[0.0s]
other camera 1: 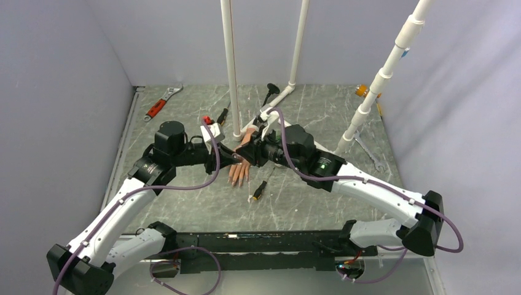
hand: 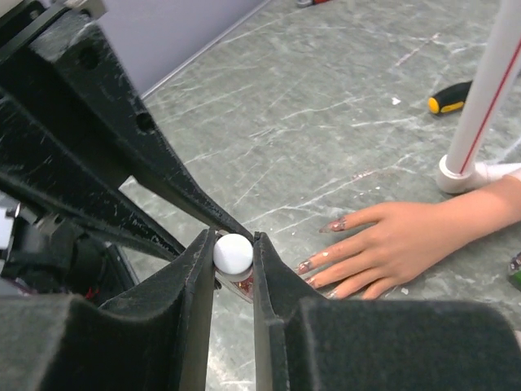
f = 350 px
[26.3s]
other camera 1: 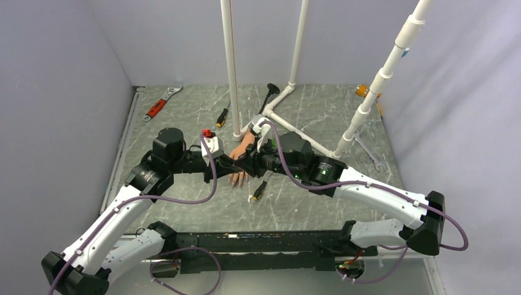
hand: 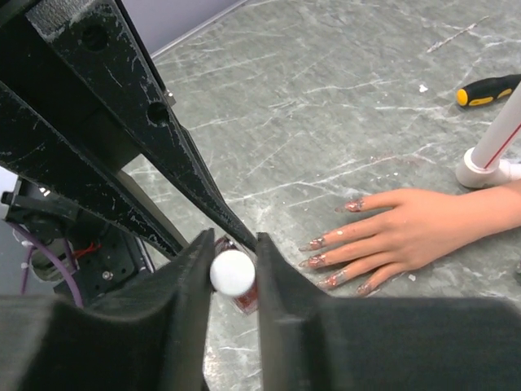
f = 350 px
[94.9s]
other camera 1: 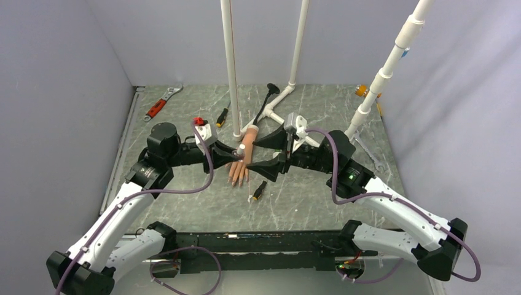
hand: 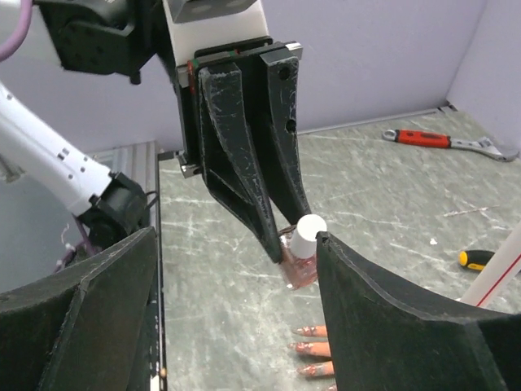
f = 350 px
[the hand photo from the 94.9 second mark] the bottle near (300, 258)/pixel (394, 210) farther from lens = Pixel (394, 210)
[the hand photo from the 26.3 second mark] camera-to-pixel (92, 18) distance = 9.5 cm
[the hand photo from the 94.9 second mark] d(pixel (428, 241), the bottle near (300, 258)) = 44.3 cm
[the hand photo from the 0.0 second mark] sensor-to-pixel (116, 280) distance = 48.0 cm
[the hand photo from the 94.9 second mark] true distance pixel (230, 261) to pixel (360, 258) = 46.8 cm
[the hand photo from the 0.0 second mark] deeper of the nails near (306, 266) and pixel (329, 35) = Pixel (329, 35)
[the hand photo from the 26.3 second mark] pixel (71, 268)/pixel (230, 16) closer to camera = Pixel (71, 268)
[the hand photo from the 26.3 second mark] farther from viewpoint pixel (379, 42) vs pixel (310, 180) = Pixel (379, 42)
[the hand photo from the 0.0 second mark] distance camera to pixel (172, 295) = 7.8 cm
